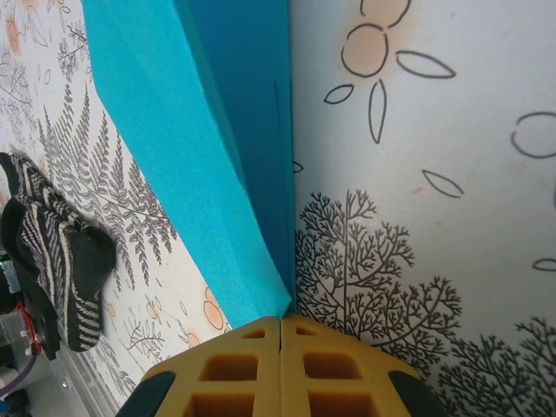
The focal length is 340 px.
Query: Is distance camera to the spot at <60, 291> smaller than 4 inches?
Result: Nope
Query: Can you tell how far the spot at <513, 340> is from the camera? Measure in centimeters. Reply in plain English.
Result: From where the picture was taken, the spot at <513, 340> is about 5.6 centimeters away.
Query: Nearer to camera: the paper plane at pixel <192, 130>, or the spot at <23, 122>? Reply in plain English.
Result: For the paper plane at pixel <192, 130> versus the spot at <23, 122>, closer to the camera is the paper plane at pixel <192, 130>.
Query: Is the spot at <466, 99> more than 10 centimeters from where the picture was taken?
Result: Nope
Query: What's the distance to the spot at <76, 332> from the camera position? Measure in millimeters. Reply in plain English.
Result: The spot at <76, 332> sits 201 millimeters from the camera.
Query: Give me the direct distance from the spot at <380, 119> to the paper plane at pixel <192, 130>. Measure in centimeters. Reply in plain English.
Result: distance from the spot at <380, 119> to the paper plane at pixel <192, 130> is roughly 5.3 centimeters
